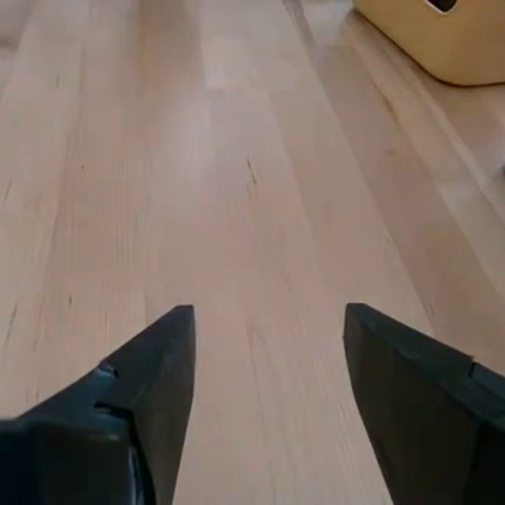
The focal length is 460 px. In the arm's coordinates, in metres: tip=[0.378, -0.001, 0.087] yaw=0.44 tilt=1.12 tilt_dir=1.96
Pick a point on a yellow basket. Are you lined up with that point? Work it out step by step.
Yellow basket: pixel (483, 42)
Where the gripper would land, going straight down: (224, 463)
Offset right in the picture ≈ 0.196 m
Offset up in the picture ≈ 0.304 m
Picture right, in the arm's axes = (cos(yaw), sin(yaw)) = (cos(0.44), sin(0.44)) = (0.905, 0.426)
Picture up, in the arm's axes = (-sin(yaw), cos(yaw)) = (-0.426, 0.905)
Move = offset right × picture right + offset up × picture up = 0.196 × (0.905, 0.426) + 0.304 × (-0.426, 0.905) = (0.048, 0.359) m
New position = tip + move = (0.378, -0.001) + (0.048, 0.359) = (0.426, 0.358) m
Length of the move = √(0.048² + 0.359²) = 0.362 m
Lined up (within 0.02 m)? 0.362 ≥ 0.02, so no
